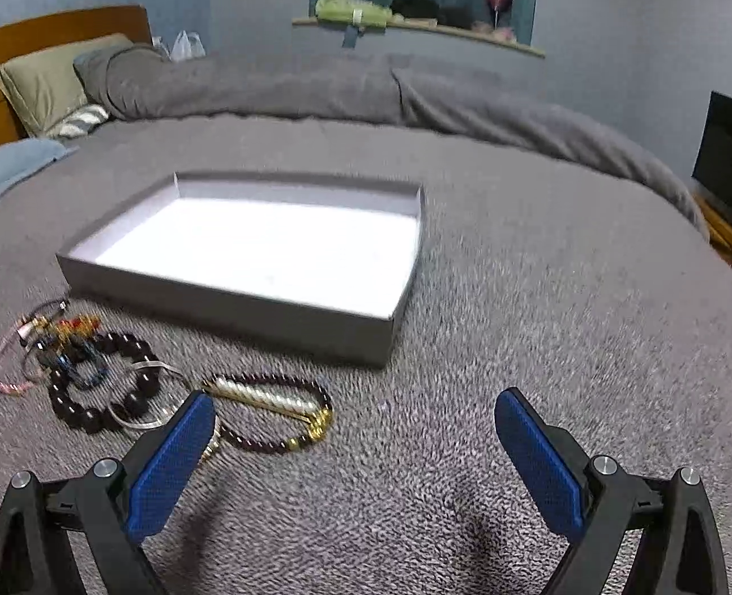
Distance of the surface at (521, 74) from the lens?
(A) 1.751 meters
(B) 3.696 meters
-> A
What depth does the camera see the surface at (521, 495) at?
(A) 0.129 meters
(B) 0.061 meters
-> A
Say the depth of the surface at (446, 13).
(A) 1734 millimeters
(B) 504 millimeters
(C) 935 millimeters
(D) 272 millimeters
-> A
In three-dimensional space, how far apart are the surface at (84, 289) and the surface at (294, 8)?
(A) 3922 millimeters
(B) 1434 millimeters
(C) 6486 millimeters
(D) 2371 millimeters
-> D
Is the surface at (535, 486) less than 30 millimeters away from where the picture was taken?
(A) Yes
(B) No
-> B
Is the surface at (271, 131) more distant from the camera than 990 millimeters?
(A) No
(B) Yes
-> A
